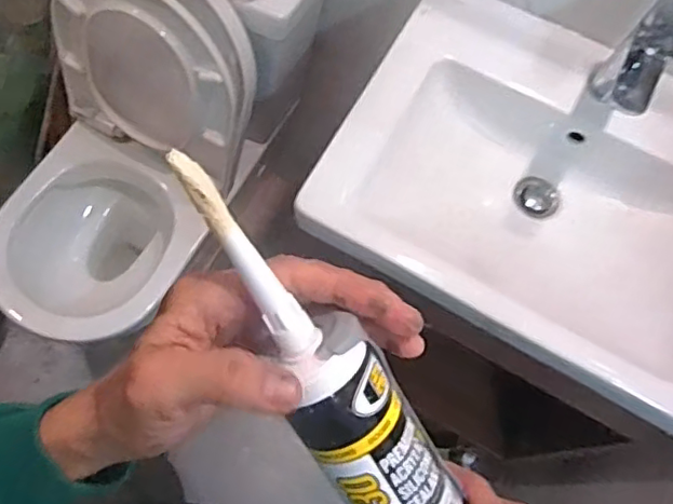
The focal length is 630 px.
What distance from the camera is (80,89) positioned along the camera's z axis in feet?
3.945

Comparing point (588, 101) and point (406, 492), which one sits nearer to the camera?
point (406, 492)

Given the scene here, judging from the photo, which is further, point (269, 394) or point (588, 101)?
point (588, 101)

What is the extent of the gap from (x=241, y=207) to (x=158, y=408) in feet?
4.938

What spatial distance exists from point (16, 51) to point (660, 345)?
1478 millimetres

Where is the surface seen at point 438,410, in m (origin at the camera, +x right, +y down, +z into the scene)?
(0.205, 0.335, 1.394)

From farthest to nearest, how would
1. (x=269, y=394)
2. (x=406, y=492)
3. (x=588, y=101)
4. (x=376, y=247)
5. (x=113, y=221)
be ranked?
(x=113, y=221)
(x=588, y=101)
(x=376, y=247)
(x=406, y=492)
(x=269, y=394)

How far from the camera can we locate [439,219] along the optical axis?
2.903ft

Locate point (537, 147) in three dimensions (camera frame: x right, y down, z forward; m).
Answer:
(0.278, -0.150, 0.942)

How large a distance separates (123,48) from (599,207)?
87.3 centimetres

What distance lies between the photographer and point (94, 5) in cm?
97.7

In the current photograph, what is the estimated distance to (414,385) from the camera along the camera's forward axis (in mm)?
1407

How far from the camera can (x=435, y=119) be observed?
2.897 feet

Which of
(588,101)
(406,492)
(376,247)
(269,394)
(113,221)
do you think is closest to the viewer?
(269,394)

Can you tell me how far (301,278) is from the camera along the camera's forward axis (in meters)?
0.277

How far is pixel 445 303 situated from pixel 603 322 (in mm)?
189

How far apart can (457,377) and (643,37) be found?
79.6 centimetres

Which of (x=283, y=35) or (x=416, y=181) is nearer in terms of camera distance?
(x=416, y=181)

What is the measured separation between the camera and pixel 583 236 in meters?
0.928

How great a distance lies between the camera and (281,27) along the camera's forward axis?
0.964 metres

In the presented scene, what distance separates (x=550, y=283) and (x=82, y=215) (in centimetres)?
93.5

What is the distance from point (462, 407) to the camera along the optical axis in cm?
137.5

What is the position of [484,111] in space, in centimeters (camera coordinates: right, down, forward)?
(19.8, -19.5, 90.4)
